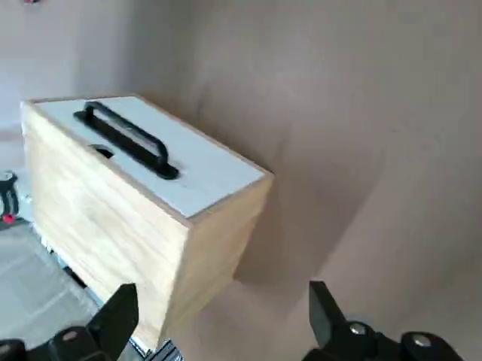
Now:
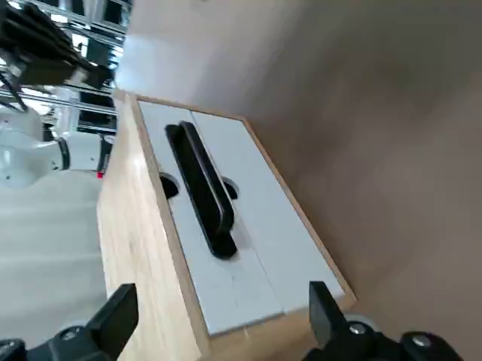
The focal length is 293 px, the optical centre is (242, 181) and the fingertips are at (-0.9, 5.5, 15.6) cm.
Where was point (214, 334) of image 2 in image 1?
[189, 217]
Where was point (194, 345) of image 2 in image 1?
[180, 226]
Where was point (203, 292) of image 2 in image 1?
[170, 199]
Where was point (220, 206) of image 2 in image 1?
[153, 147]
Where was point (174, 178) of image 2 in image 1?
[103, 146]
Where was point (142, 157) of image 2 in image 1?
[66, 139]
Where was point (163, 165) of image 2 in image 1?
[89, 140]
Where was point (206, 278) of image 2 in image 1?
[168, 192]
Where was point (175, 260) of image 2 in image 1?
[139, 190]
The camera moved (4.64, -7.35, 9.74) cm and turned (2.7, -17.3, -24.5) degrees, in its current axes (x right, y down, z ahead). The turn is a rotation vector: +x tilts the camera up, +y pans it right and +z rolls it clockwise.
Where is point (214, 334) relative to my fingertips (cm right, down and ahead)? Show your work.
Match in image 1: (189, 217)
Lens distortion: small
With the camera's turn undone = (189, 217) rotated by (-2.7, 17.3, 24.5) degrees = (263, 224)
Shift in y = 224 - 334 = -110 px
Pixels from centre = 224 - 181 = 43 px
Depth = (focal length * move down - pixels from centre * move ahead) / shift = (293 * (-7.35) - 43 * 9.74) / (-110) = (-2153.55 - 418.82) / (-110) = -2572.37 / (-110) = 23.4 cm
Right of the camera = (x - centre x) * depth / focal length = (214 - 242) * 23.4 / 293 = -2.2 cm
Down from the camera = (y - centre y) * depth / focal length = (334 - 181) * 23.4 / 293 = 12.2 cm
From the fingertips = (right, down, depth) - fingertips = (-2.2, 12.2, 23.4) - (-0.9, 5.5, 15.6) = (-1.3, 6.7, 7.8) cm
Between the fingers? no
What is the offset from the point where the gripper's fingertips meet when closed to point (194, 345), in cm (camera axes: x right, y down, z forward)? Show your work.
Match in image 1: (180, 226)
Lens distortion: small
With the camera's turn undone = (180, 226) rotated by (-2.7, 17.3, 24.5) degrees = (251, 228)
Shift in y = 228 - 345 = -117 px
Pixels from centre = 228 - 181 = 47 px
Depth = (focal length * move down - pixels from centre * move ahead) / shift = (293 * (-7.35) - 47 * 9.74) / (-117) = (-2153.55 - 457.78) / (-117) = -2611.33 / (-117) = 22.3 cm
Right of the camera = (x - centre x) * depth / focal length = (194 - 242) * 22.3 / 293 = -3.7 cm
Down from the camera = (y - centre y) * depth / focal length = (345 - 181) * 22.3 / 293 = 12.5 cm
From the fingertips = (right, down, depth) - fingertips = (-3.7, 12.5, 22.3) - (-0.9, 5.5, 15.6) = (-2.8, 7.0, 6.7) cm
Between the fingers? no
